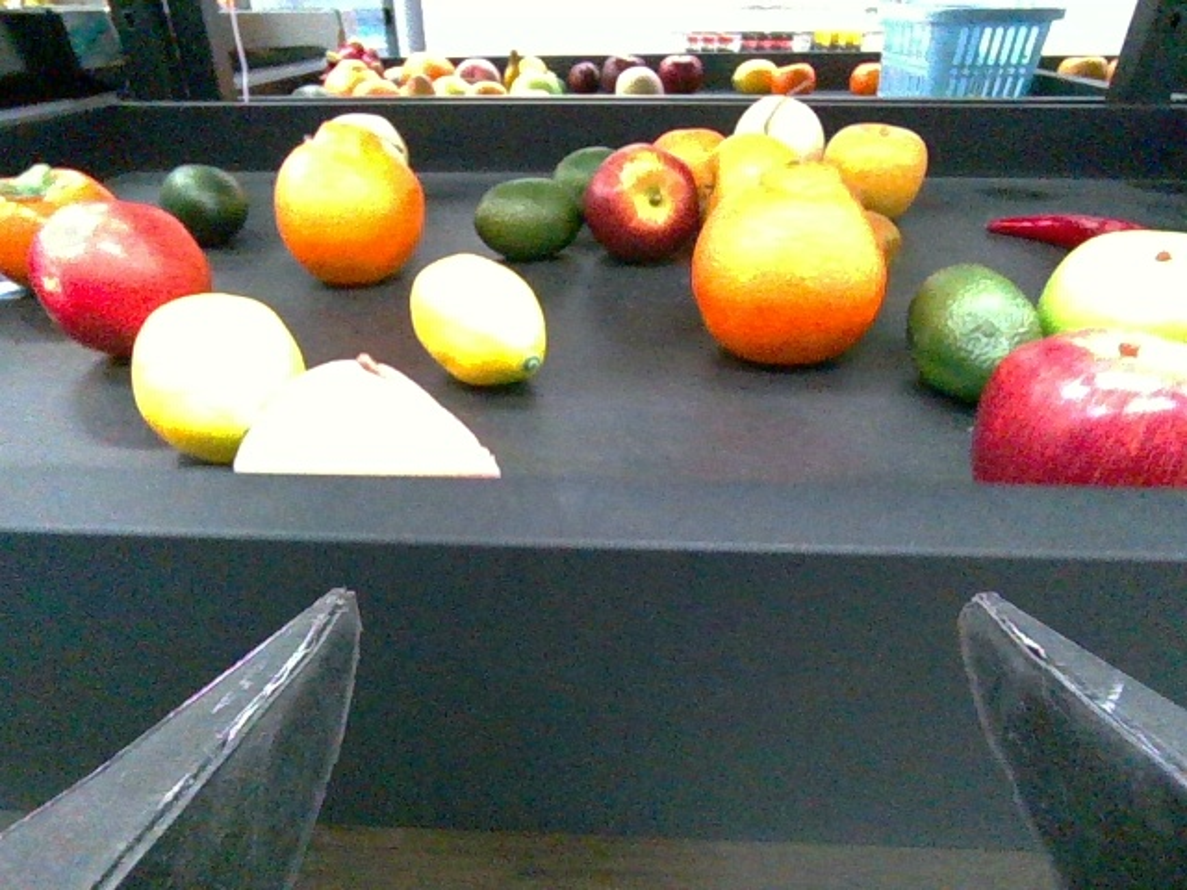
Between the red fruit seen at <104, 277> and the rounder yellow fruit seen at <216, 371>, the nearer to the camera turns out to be the rounder yellow fruit.
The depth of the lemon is 13 in.
